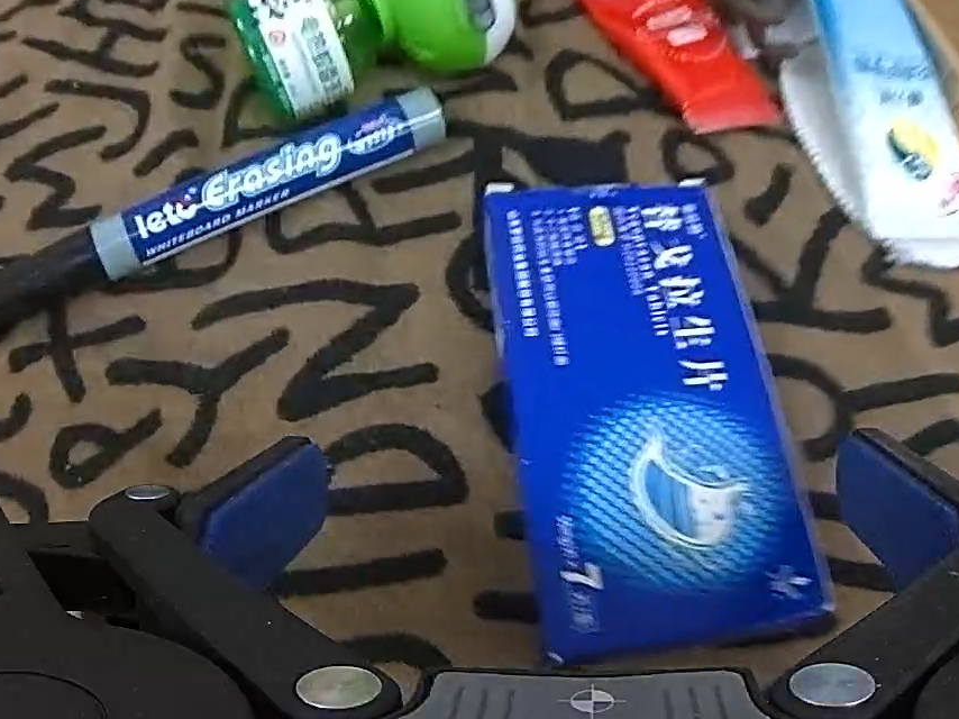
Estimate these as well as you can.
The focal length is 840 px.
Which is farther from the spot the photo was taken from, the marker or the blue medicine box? marker
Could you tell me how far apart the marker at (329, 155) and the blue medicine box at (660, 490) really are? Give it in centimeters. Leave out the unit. 12.0
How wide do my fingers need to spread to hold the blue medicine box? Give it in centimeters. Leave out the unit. 5.6
